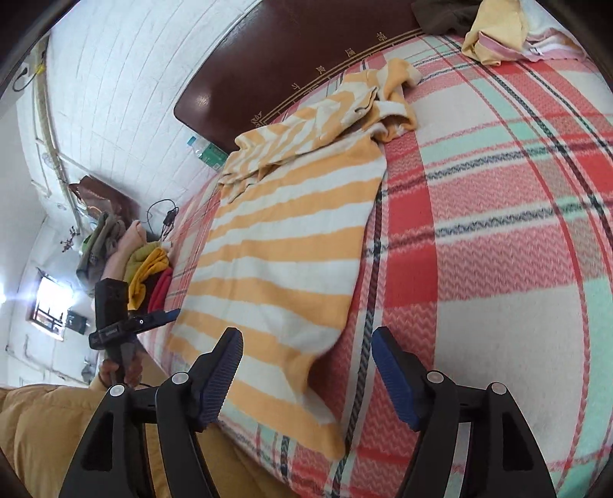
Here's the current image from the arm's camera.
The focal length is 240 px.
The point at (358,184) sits 7.3 inches from the camera.
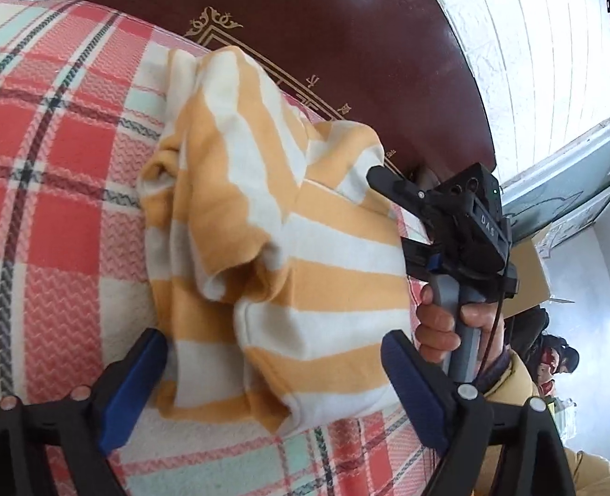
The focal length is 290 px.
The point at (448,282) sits 7.4 inches from the camera.
